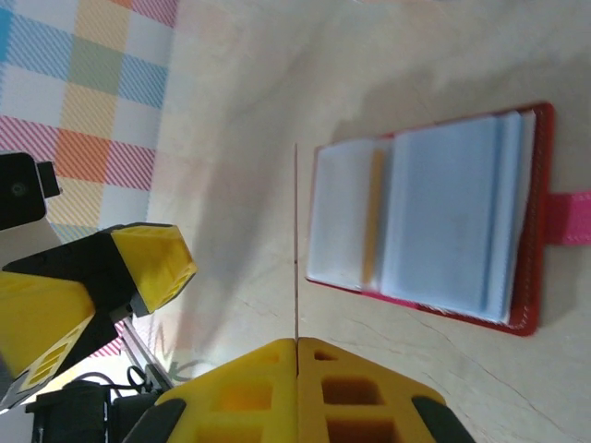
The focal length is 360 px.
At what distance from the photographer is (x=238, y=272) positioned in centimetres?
37.5

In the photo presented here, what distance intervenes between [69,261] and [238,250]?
0.587 ft

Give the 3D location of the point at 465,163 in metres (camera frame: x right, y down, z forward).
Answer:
(0.088, -0.030, 0.181)

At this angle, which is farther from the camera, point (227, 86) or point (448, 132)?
point (227, 86)

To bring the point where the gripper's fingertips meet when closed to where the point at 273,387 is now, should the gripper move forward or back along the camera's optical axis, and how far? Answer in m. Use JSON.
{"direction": "back", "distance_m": 0.024}

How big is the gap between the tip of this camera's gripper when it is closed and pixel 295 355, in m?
0.01

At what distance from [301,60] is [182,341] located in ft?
1.22

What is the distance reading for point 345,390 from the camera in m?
0.07

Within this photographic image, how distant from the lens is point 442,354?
189 mm

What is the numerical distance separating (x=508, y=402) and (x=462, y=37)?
0.625 ft

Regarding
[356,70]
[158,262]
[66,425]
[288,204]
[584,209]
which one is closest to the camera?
[584,209]

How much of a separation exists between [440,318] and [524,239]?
6.1cm

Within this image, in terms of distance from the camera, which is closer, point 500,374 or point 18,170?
point 500,374

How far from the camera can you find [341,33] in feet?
0.95

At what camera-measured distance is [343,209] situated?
245mm

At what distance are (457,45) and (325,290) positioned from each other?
0.18m

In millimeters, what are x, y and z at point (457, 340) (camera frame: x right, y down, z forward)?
(85, 60, 184)

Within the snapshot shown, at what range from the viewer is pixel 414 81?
226 millimetres

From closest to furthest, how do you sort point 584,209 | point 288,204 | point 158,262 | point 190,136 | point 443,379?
point 584,209 < point 443,379 < point 158,262 < point 288,204 < point 190,136

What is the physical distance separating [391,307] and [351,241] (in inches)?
1.89

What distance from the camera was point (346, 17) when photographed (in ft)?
0.94

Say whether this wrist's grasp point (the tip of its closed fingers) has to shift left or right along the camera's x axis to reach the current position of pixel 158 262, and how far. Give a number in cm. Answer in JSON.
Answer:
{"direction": "left", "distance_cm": 8.2}

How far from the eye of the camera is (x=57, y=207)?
2.186 ft

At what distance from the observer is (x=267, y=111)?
0.37m

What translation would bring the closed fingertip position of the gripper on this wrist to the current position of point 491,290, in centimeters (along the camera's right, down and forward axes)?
(8.9, -0.4, 7.0)

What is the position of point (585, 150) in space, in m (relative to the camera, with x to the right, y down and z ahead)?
(0.123, -0.030, 0.151)
